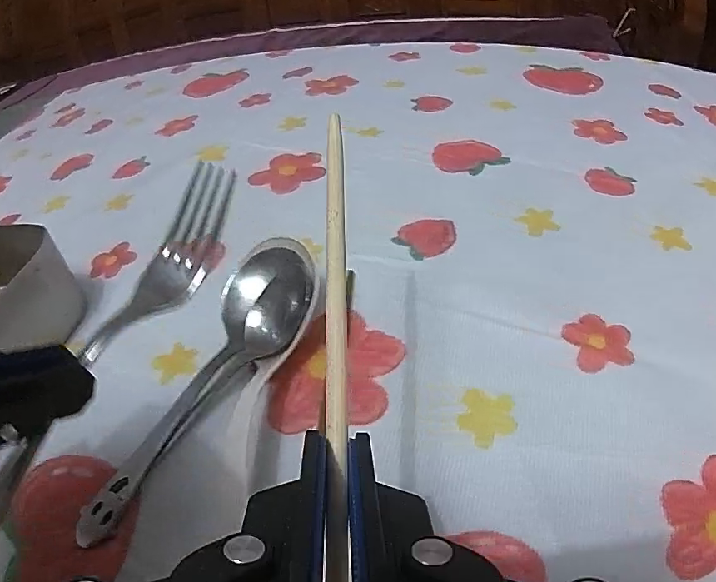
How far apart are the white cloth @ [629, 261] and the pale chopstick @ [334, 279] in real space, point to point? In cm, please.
About 18.7 cm.
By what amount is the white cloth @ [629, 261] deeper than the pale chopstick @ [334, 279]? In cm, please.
That's about 10.6 cm.
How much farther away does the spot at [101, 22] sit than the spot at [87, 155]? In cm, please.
Estimated 86.4 cm.
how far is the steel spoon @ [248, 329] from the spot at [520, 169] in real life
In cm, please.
Around 21.2 cm, point to point.
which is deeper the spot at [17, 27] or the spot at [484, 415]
I'd go with the spot at [17, 27].
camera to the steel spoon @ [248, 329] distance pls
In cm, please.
Close to 22.2 cm.
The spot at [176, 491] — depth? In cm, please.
18.7 cm or so.
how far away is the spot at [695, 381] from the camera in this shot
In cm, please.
Its depth is about 19.0 cm.
